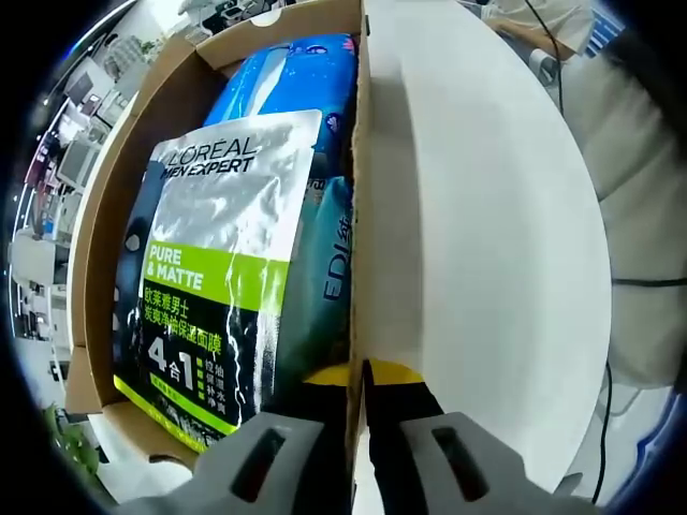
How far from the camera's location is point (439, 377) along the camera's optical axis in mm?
114

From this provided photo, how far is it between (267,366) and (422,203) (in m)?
0.120

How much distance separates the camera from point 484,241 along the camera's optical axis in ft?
0.408

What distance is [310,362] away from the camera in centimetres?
8.0

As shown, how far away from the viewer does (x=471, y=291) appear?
0.121 m

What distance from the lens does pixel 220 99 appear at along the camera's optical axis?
10.2cm

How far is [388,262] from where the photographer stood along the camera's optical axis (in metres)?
0.129

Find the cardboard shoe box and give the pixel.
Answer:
(107, 215)

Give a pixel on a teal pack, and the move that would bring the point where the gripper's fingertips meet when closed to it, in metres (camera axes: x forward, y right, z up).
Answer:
[323, 279], offset (-0.044, -0.009, 0.044)

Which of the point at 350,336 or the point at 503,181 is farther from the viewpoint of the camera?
the point at 503,181

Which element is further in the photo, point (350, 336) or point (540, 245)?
point (540, 245)

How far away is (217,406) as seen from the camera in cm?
6.2

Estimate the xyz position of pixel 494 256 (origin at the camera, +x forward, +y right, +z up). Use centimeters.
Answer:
(12.2, 8.5, 0.3)

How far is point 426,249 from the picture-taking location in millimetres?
128

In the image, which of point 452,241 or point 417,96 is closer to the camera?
point 452,241

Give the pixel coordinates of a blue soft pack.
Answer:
(290, 75)

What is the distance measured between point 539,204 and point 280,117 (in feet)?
0.572

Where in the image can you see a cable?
[607, 418]

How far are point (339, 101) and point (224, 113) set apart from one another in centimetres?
7.0

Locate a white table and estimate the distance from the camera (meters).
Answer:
(483,215), 0.127 meters

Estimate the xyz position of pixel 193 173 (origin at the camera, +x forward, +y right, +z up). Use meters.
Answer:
(0.081, -0.077, 0.042)
